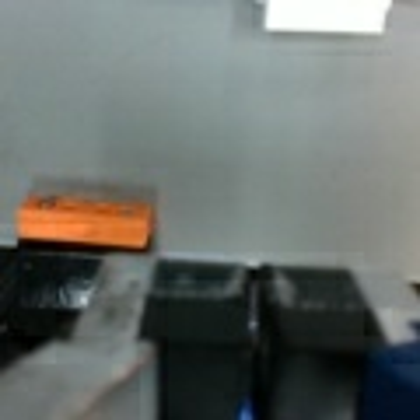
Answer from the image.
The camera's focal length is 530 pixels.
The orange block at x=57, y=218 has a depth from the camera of 23.7 cm.
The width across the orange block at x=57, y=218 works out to 1.9 cm.
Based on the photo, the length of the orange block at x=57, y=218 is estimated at 5.8 cm.
